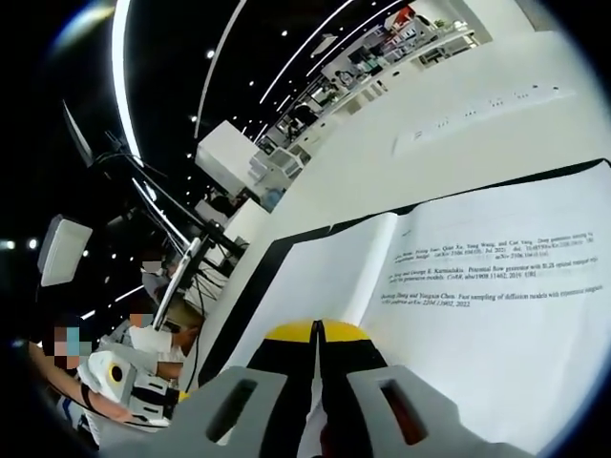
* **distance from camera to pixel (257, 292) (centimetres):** 28.8
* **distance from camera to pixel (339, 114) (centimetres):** 219.9
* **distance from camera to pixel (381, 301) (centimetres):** 10.7
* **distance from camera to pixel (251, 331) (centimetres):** 22.0
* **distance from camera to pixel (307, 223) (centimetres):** 31.2
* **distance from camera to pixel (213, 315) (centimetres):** 40.7
